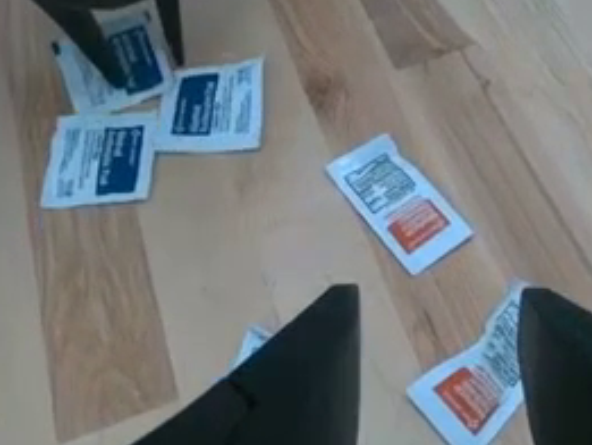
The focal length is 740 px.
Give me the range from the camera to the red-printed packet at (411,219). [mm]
It's roughly 302mm from the lens.
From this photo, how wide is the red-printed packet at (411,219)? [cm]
3.0cm wide.
